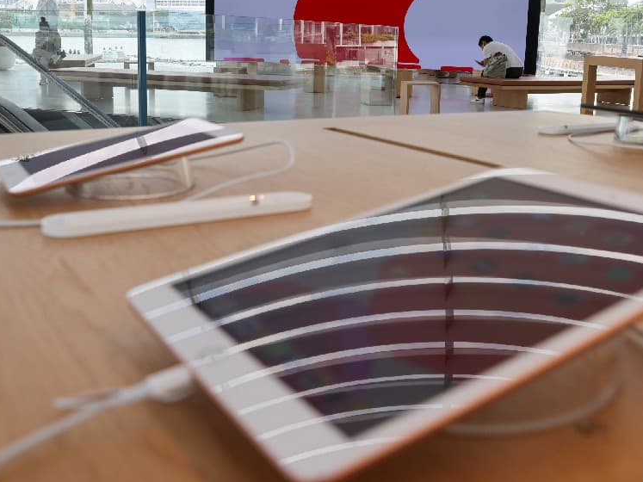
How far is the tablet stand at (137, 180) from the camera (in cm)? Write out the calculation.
Edge pixels: (70, 195), (191, 166)
Real span across the view ~ 11.5 cm
Span in pixels = sqrt((191 - 70)**2 + (195 - 166)**2) = 124 px
Focal length ~ 770 px
Distance = focal length * real span / span in pixels = 770 * 11.5 / 124 = 71.4 cm
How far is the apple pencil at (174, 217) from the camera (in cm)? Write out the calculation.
Edge pixels: (39, 229), (312, 198)
Real span across the view ~ 20.3 cm
Span in pixels = sqrt((312 - 39)**2 + (229 - 198)**2) = 275 px
Distance = focal length * real span / span in pixels = 770 * 20.3 / 275 = 56.8 cm
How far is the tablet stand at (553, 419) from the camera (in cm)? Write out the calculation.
Edge pixels: (445, 432), (623, 358)
Real span across the view ~ 7.3 cm
Span in pixels = sqrt((623 - 445)**2 + (432 - 358)**2) = 193 px
Distance = focal length * real span / span in pixels = 770 * 7.3 / 193 = 29.1 cm
